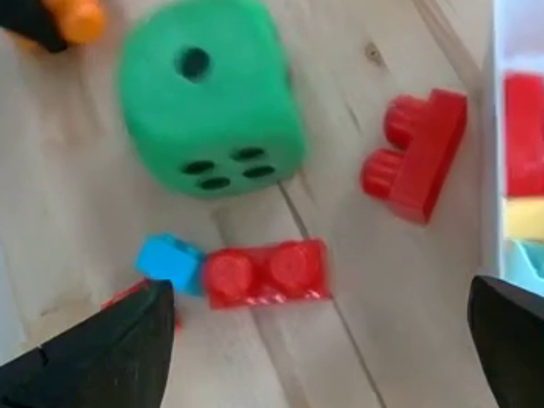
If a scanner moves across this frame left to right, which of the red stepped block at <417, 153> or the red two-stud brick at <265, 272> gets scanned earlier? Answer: The red two-stud brick
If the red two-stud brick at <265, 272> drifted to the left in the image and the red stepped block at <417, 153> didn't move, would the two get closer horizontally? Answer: No
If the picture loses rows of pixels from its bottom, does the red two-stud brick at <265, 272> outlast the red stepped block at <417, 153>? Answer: No
